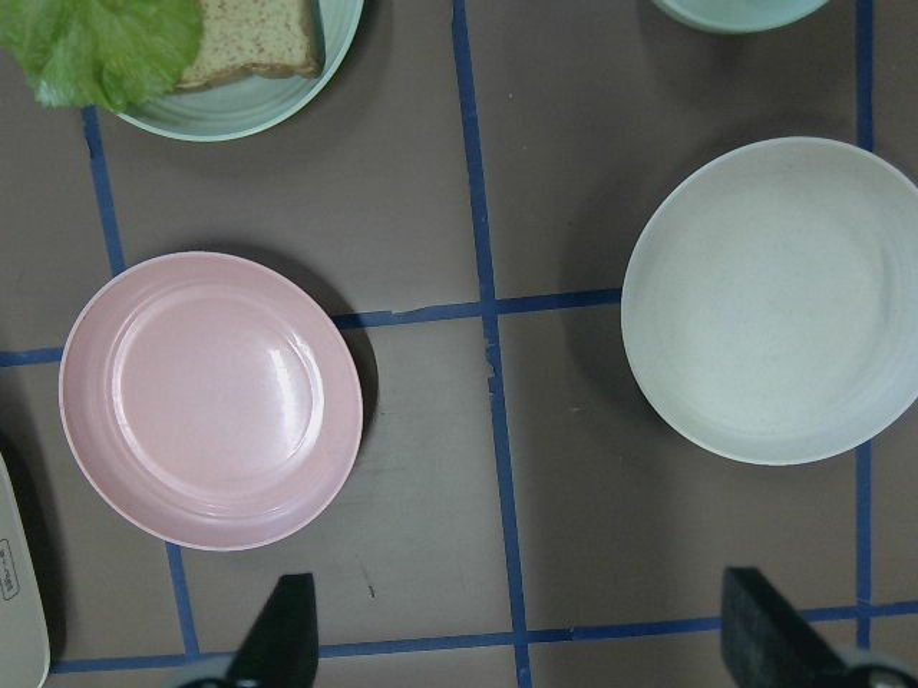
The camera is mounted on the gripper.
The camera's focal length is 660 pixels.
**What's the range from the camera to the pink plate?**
459 mm

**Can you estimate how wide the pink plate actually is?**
201 mm

